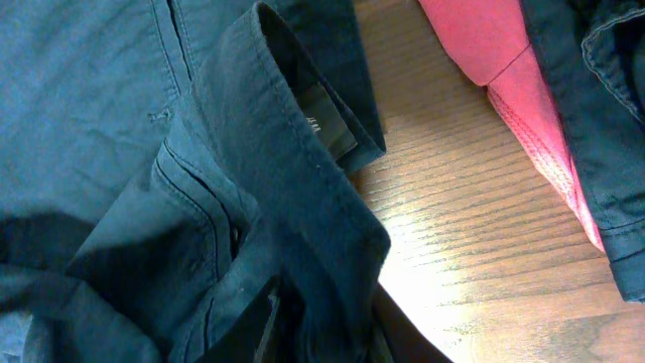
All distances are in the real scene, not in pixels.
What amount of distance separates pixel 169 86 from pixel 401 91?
0.138 meters

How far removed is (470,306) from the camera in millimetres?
183

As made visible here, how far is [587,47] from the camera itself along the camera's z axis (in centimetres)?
13.0

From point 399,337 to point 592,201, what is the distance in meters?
0.138

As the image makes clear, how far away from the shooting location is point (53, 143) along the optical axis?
0.227 metres

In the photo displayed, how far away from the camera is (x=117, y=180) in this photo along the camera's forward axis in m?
0.218

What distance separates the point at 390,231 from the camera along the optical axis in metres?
0.186

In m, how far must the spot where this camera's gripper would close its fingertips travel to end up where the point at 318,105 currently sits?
0.097

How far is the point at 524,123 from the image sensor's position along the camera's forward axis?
0.154 metres

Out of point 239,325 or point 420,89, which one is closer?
point 239,325

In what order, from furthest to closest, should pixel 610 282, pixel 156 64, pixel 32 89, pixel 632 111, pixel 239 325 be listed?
pixel 32 89, pixel 156 64, pixel 610 282, pixel 632 111, pixel 239 325

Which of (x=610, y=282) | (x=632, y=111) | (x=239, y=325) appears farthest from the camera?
(x=610, y=282)

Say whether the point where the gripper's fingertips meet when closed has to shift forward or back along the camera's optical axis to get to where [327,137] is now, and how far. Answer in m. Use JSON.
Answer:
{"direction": "forward", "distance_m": 0.067}

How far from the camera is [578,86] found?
0.136 metres

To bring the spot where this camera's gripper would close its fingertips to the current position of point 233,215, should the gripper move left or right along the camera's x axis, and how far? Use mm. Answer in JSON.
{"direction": "left", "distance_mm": 49}

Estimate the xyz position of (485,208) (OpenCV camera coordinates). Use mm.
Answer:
(89, 15, 174)

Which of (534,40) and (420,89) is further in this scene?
(420,89)

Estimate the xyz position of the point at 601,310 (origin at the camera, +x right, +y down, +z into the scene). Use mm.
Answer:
(147, 68, 169)

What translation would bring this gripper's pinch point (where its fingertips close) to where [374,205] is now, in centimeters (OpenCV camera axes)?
(3.1, -2.1, 9.1)

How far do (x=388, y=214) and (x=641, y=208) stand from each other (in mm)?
110

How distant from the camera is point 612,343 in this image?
170mm

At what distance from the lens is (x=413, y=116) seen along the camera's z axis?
175 millimetres

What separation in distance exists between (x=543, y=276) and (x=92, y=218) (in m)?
0.286

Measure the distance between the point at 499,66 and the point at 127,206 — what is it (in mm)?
224

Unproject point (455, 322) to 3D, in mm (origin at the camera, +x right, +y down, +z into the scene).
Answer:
(77, 81, 186)

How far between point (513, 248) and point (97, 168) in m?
0.263

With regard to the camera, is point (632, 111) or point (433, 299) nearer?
point (632, 111)
